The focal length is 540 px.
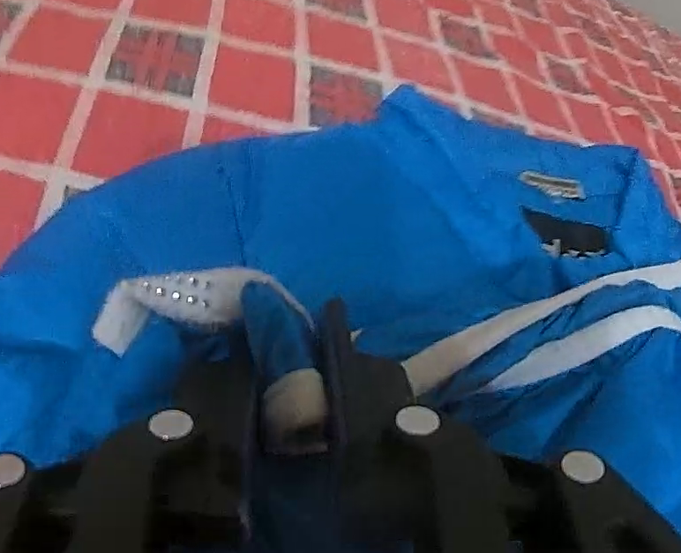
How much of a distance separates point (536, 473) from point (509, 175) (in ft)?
0.648

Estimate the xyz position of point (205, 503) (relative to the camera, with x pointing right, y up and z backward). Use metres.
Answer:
(-0.018, -0.033, -0.071)

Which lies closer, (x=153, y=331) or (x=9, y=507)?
(x=9, y=507)

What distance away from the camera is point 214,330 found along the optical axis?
0.457ft

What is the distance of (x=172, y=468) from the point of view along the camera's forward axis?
0.245 ft

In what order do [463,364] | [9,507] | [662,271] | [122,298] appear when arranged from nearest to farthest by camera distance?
[9,507], [122,298], [463,364], [662,271]

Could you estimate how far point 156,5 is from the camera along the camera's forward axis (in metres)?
0.238

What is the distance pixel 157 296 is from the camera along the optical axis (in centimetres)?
13.8

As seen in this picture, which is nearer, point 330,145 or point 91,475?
point 91,475

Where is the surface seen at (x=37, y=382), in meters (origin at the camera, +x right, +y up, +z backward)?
(-0.071, -0.028, -0.114)

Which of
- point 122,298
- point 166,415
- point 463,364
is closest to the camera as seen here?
point 166,415

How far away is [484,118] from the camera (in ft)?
0.956

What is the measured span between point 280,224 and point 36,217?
3.43 inches

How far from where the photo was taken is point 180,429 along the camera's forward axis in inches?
3.09

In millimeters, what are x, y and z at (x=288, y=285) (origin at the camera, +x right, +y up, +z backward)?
(-16, -3, -171)

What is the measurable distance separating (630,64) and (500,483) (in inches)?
19.35

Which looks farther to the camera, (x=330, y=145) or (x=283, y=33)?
(x=283, y=33)

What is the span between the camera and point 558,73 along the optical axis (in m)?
0.360

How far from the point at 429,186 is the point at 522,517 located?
153mm

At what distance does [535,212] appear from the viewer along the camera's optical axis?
24.8 centimetres

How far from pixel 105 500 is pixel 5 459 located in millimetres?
20

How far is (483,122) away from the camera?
0.884ft

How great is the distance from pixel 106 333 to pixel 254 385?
5.4cm
